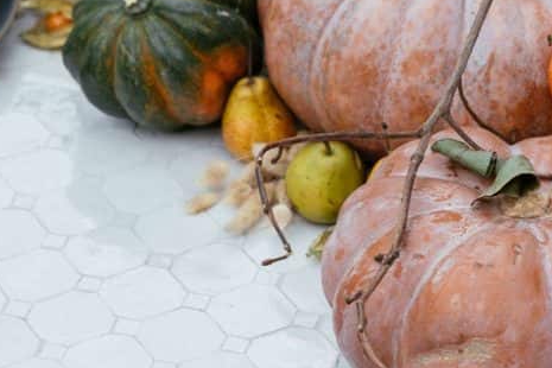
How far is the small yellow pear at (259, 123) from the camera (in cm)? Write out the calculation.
Endpoints: (238, 81), (273, 145)
Physical span ≈ 7.0 cm
Span in pixels = sqrt((273 - 238)^2 + (145 - 81)^2) = 73 px
Focal length ≈ 1630 px
Distance from the camera = focal length * physical span / span in pixels = 1630 * 7.0 / 73 = 156.3 cm
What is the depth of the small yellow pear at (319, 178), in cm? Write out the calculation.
Endpoints: (327, 141), (327, 226)
Physical span ≈ 7.7 cm
Span in pixels = 226 - 141 = 85 px
Distance from the camera = focal length * physical span / span in pixels = 1630 * 7.7 / 85 = 147.7 cm
